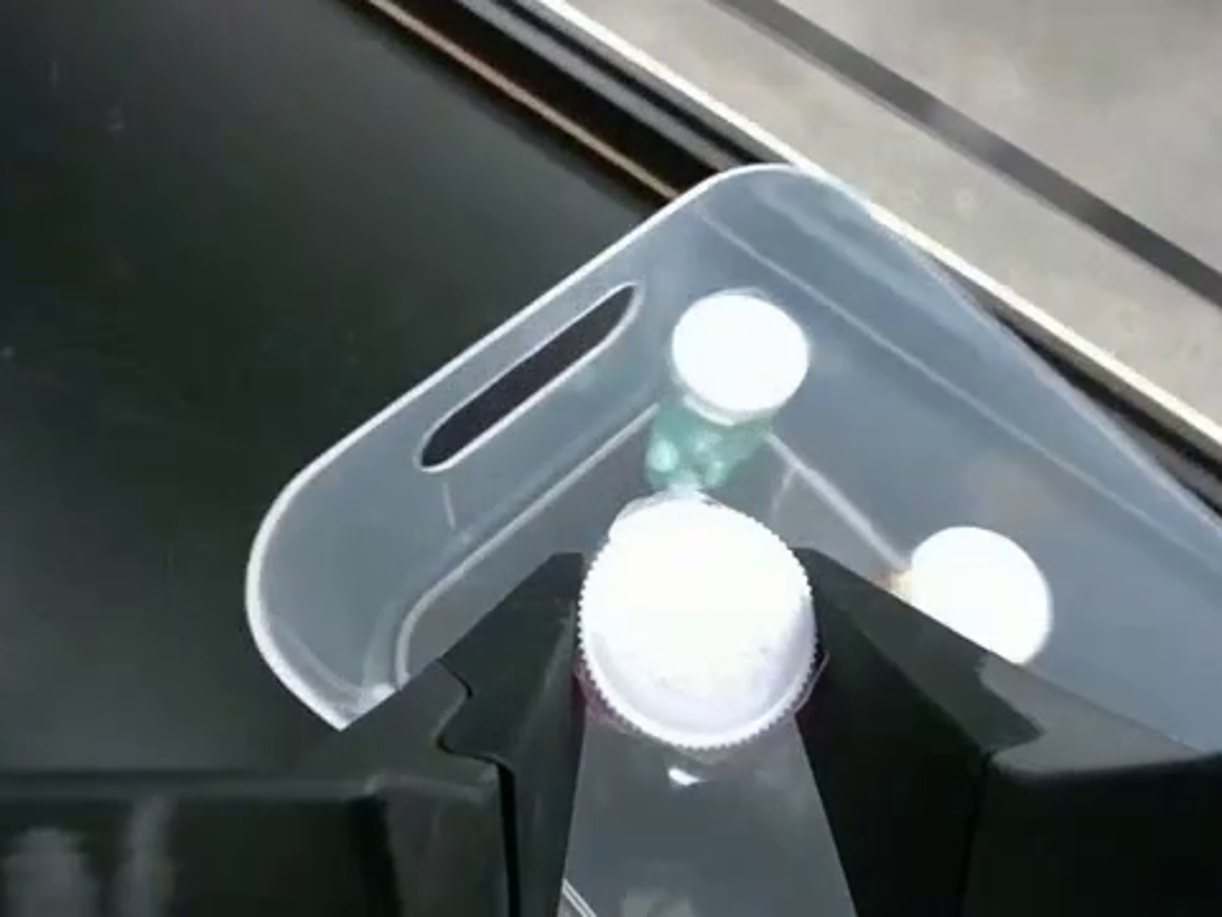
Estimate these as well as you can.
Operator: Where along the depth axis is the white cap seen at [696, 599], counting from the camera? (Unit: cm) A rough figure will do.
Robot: Approximately 9 cm.
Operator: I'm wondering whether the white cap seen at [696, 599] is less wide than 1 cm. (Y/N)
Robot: N
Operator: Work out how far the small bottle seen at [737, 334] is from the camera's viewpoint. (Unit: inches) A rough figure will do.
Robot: That's 7 in.
